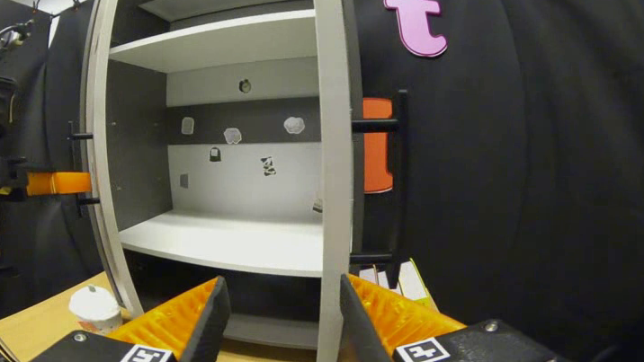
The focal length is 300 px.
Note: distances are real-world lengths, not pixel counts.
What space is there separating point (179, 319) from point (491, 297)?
1.107 meters

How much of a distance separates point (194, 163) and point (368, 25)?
0.688 m

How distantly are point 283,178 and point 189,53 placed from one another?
0.403 meters

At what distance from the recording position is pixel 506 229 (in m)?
0.789

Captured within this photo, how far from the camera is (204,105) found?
0.677m

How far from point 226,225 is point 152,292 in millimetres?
278

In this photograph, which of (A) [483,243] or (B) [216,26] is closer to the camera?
(B) [216,26]

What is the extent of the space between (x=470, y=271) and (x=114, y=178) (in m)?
1.081

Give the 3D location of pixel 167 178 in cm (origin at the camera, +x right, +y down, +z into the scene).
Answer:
(-43.7, 0.1, 73.8)

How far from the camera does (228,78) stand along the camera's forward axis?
648mm

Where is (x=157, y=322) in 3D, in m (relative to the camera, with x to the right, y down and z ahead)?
(-0.066, 0.073, 0.094)

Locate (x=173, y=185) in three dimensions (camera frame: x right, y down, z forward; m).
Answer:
(-0.428, 0.024, 0.755)

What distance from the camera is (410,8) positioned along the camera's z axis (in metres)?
0.707

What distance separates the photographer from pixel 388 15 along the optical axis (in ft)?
2.358

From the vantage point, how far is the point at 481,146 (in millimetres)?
755

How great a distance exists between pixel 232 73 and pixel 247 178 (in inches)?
12.13

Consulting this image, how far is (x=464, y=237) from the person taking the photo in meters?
0.810

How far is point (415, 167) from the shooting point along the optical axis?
2.601ft

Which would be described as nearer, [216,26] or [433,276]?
[216,26]

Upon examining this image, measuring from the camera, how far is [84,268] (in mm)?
857

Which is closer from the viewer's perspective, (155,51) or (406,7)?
(155,51)
